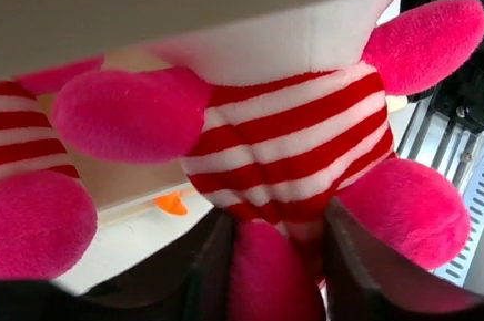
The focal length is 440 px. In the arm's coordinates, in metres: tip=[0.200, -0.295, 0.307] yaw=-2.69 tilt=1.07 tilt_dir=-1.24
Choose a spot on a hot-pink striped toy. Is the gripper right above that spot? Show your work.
Hot-pink striped toy: pixel (286, 164)
Spot straight below the gripper: (277, 208)
Error right in the picture ~ -0.004 m
Error up in the picture ~ 0.011 m
Picture right, in the arm's axes = (cos(yaw), sin(yaw)) = (cos(-2.69), sin(-2.69)) = (-0.900, -0.436)
Picture up, in the arm's axes = (-sin(yaw), cos(yaw)) = (0.436, -0.900)
Move = error right * picture right + error up * picture up = -0.004 * (-0.900, -0.436) + 0.011 * (0.436, -0.900) = (0.008, -0.008) m
Target = tip + move = (0.200, -0.295) + (0.008, -0.008) = (0.208, -0.303) m
Length of the move = sqrt(0.008**2 + (-0.008)**2) = 0.011 m
Lined up (within 0.02 m)? 0.011 < 0.02, so yes
